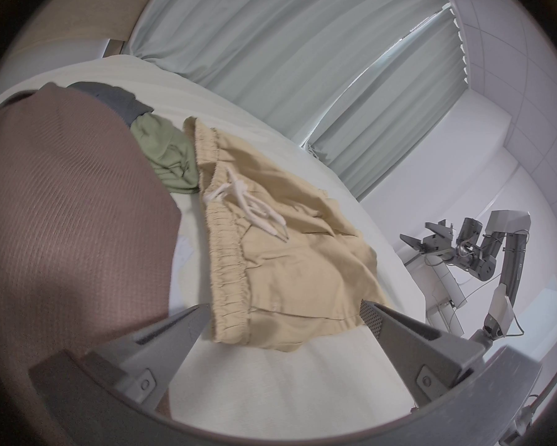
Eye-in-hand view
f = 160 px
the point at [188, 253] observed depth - 13 centimeters.
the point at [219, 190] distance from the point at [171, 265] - 9 centimeters.
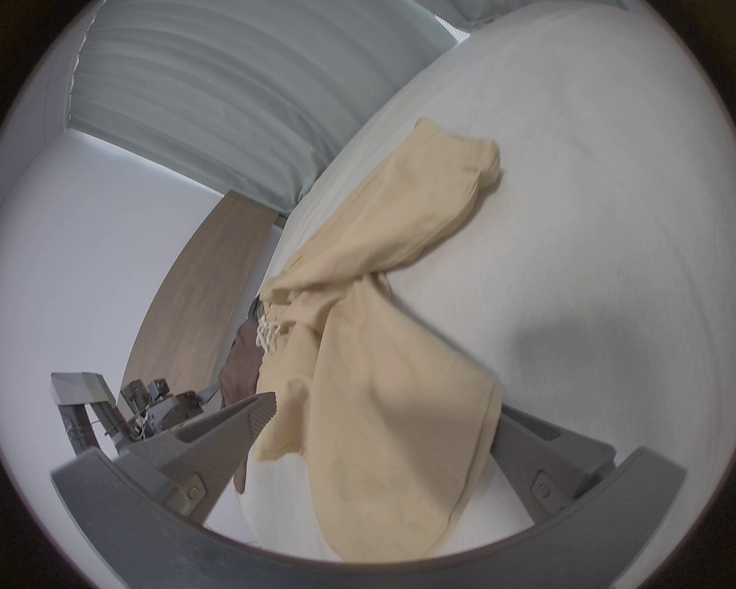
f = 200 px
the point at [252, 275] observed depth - 103 centimeters.
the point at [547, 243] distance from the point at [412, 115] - 42 centimeters.
